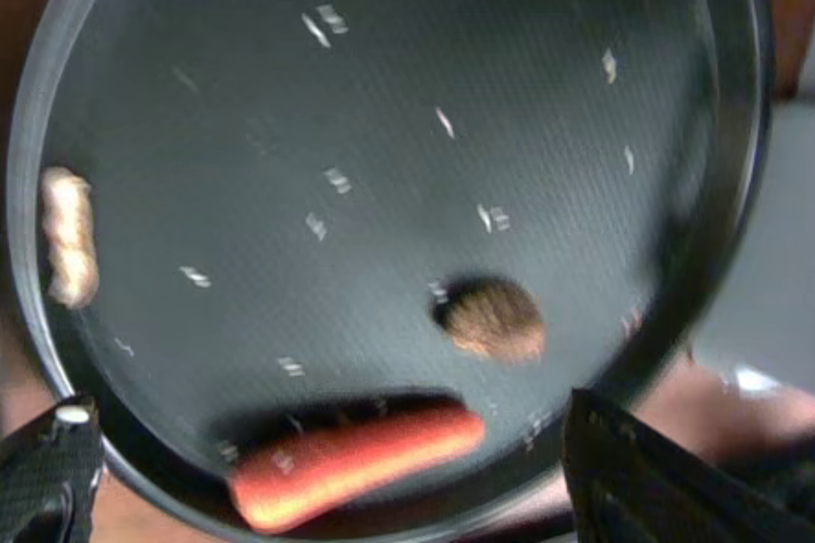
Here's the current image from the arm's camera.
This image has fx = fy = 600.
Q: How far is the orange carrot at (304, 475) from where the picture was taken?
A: 25.9 centimeters
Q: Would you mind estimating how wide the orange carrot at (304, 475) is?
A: 3.0 centimeters
